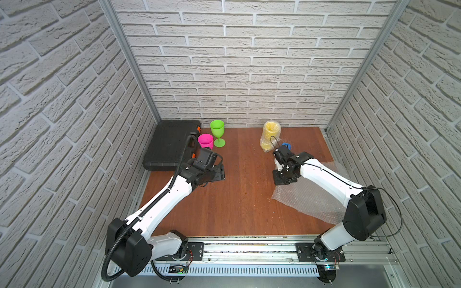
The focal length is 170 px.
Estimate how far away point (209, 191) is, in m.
0.937
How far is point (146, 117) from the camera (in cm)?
106.3
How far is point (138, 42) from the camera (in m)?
0.836
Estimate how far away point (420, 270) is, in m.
0.645
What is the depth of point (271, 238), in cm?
81.8
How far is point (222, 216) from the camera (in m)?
0.853
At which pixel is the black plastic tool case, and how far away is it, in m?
(172, 145), 1.039 m
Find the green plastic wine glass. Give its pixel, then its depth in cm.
(217, 126), 104.3 cm
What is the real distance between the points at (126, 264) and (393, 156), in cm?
101.6
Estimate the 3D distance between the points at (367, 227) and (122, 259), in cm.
60.9
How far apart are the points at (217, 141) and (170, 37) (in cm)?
60.4
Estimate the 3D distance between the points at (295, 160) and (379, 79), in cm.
63.9
